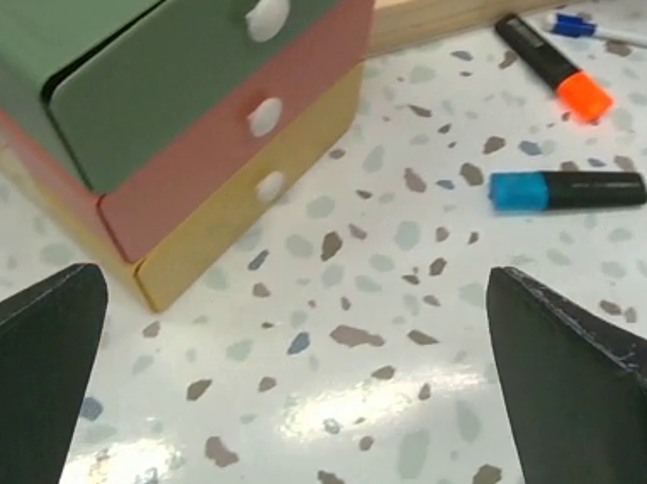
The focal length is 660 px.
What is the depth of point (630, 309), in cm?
40.8
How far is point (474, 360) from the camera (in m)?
0.386
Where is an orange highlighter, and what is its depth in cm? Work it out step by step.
Location: (561, 73)
Edge pixels: (504, 17), (601, 115)
Size in the image = sqrt((601 - 504)^2 + (115 - 17)^2) = 138 px
True size ≈ 10.6 cm
Distance from the camera = focal length * true size / size in the image = 660 * 10.6 / 138 = 50.7 cm
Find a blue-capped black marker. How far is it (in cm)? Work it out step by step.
Location: (515, 191)
Edge pixels: (489, 191), (646, 191)
Size in the image = 646 - 489 = 157 px
True size ≈ 10.6 cm
Distance from the camera = focal length * true size / size in the image = 660 * 10.6 / 157 = 44.6 cm
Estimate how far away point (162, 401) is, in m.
0.364
